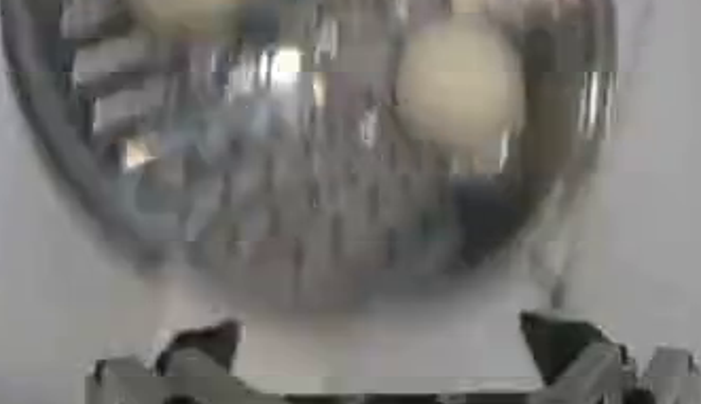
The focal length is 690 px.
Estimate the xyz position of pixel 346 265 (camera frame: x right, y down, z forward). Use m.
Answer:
(-0.002, 0.032, 0.360)

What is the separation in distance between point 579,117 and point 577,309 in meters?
0.289

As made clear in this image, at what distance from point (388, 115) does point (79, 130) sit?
16.2 cm

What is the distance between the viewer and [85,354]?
446mm

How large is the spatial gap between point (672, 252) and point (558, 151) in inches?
9.66

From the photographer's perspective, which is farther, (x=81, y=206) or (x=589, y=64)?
(x=589, y=64)

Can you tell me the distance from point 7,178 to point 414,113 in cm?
25.9

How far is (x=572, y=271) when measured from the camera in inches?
23.85

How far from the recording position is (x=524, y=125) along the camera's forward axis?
14.68 inches

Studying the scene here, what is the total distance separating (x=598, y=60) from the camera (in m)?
0.354

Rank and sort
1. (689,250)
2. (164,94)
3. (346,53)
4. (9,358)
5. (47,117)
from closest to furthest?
(47,117) < (164,94) < (346,53) < (9,358) < (689,250)

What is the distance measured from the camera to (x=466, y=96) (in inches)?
14.27

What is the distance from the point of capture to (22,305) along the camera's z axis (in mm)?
432

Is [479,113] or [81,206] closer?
[81,206]

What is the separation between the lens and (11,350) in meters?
0.428

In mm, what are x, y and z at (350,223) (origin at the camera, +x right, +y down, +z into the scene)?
(0, 11, 372)

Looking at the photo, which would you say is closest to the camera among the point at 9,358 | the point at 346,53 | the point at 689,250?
the point at 346,53

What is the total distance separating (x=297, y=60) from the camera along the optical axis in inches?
14.19

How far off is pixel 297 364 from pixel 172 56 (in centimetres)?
25.8

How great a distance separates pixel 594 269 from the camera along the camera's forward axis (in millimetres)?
600

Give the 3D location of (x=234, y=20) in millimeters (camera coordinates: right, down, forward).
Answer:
(-58, -91, 342)

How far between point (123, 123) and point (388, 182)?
0.143m
